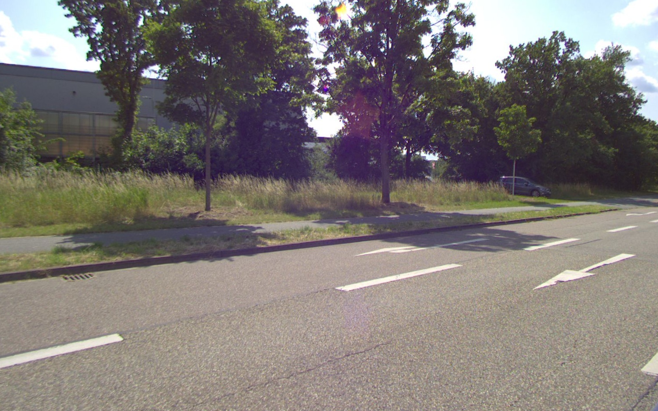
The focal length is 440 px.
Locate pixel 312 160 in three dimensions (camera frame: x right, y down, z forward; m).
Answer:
(-1.25, -3.34, 33.82)

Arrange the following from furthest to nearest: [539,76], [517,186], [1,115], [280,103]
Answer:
1. [539,76]
2. [517,186]
3. [280,103]
4. [1,115]

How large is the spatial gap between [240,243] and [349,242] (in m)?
2.77

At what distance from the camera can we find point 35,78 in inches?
1331

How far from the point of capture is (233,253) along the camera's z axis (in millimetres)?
8944

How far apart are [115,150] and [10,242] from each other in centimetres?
1876

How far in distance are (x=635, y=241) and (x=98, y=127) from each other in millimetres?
31392

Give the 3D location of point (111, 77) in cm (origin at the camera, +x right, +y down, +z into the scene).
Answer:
(-1168, -662, 2312)

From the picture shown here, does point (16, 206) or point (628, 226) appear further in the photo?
point (628, 226)

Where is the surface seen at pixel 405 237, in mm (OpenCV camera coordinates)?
(2085, 835, 12082)

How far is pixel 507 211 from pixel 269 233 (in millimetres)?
14425

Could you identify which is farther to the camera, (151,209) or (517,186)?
(517,186)

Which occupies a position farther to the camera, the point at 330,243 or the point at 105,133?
the point at 105,133

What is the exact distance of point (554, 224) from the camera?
16.9 meters

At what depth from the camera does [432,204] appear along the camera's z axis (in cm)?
2248

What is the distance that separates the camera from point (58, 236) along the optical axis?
382 inches

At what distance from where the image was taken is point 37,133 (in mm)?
28888

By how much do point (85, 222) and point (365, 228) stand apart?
7.56 metres

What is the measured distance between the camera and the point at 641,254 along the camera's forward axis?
9.48 meters

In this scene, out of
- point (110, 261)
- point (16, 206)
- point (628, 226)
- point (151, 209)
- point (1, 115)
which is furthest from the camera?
point (1, 115)

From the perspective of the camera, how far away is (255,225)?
506 inches

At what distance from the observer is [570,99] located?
3991cm

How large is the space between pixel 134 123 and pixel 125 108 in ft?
14.9
